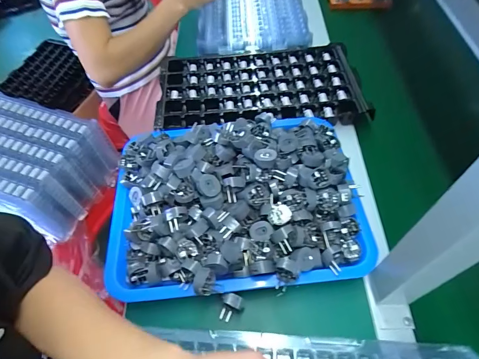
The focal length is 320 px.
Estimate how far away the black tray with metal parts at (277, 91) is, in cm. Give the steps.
Edges: (156, 115), (374, 110)
Real size ≈ 39.6 cm
Size in pixels = √((374 - 156)² + (115 - 110)²) = 218 px
Distance = focal length × real size / size in pixels = 320 × 39.6 / 218 = 58.1 cm
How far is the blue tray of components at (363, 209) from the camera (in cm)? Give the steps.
Edges: (108, 242), (377, 211)
Real size ≈ 35.6 cm
Size in pixels = √((377 - 108)² + (242 - 211)²) = 271 px
Distance = focal length × real size / size in pixels = 320 × 35.6 / 271 = 42.0 cm
